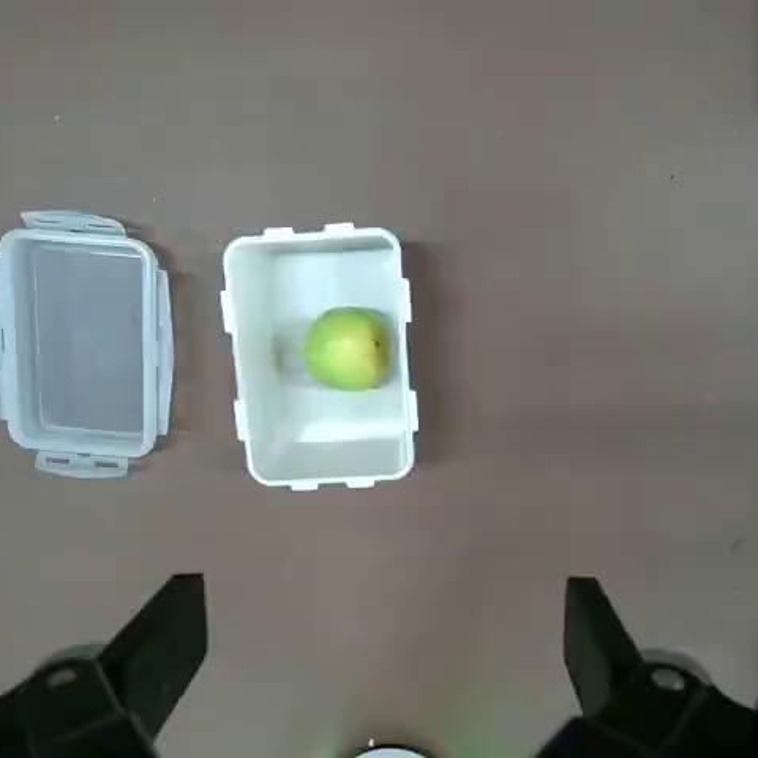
How far does the hand need to go straight ahead to be even with the green apple, in mm? A rough figure will do. Tell me briefly.
Looks like 414 mm.
Give me the in-plane correction for aiming the gripper at the green apple. Use mm. A rough figure will do. Tell me briefly.
Go 69 mm left and 33 mm up.
